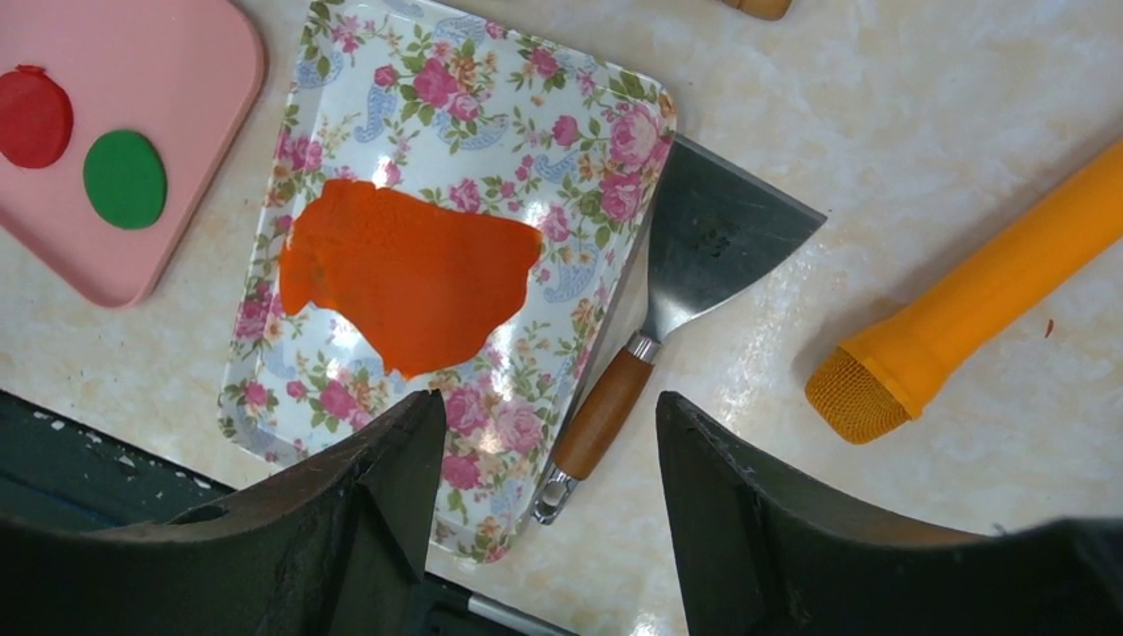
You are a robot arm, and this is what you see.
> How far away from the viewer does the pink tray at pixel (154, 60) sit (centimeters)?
Depth: 35.3 centimeters.
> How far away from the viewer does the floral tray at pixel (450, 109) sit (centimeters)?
Depth: 32.0 centimeters.
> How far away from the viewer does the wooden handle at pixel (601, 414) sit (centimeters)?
Depth: 31.2 centimeters.
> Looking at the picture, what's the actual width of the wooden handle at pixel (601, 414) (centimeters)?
About 2.4 centimeters, judging by the image.
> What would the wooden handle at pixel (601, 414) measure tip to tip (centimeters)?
Maybe 7.5 centimeters.
